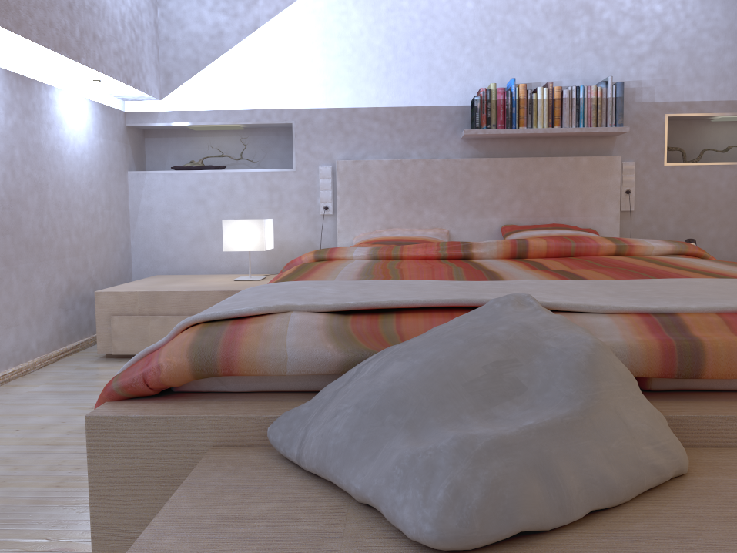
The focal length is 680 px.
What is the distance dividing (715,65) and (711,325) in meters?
3.29

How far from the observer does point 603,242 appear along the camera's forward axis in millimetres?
2991

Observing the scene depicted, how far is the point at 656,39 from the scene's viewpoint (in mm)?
3937

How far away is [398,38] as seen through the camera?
4.01 meters

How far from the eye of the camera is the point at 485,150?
4.05 meters

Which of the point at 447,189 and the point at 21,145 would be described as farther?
the point at 447,189

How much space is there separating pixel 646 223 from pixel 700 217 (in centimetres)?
32

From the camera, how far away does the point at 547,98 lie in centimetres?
383

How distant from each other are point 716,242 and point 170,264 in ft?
10.8

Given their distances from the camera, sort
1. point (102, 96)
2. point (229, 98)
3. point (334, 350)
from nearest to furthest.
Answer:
point (334, 350), point (102, 96), point (229, 98)

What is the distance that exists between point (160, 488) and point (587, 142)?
3.49 m

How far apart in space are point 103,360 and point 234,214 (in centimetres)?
125

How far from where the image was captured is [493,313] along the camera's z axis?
1.18 metres

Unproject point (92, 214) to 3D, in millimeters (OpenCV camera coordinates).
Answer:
(-1485, -333, 3682)

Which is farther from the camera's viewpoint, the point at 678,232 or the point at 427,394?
the point at 678,232

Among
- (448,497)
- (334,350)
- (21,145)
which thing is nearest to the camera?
(448,497)

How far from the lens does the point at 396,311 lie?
1374 millimetres

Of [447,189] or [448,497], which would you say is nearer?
[448,497]

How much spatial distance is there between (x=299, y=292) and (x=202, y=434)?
438 mm

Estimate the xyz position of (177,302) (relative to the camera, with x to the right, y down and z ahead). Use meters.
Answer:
(-0.91, 0.12, 3.26)

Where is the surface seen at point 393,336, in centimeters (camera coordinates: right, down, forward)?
(4, 11, 122)

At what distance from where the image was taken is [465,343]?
3.43ft

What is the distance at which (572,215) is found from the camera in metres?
3.96
